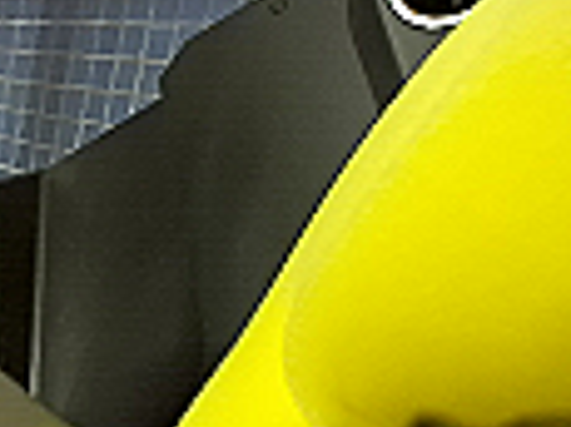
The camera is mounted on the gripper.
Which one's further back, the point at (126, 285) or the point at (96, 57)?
Between the point at (126, 285) and the point at (96, 57), the object deeper in the scene is the point at (96, 57).

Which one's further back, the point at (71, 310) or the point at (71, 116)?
Between the point at (71, 310) and the point at (71, 116), the object deeper in the scene is the point at (71, 116).

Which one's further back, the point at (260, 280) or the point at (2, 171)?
Between the point at (260, 280) and the point at (2, 171), the object deeper in the scene is the point at (2, 171).

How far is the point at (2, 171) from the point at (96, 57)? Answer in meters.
The direct distance between the point at (2, 171) and the point at (96, 57) works out to 0.288 meters.

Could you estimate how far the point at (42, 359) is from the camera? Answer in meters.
In this image, the depth of the point at (42, 359) is roughly 0.336 meters.

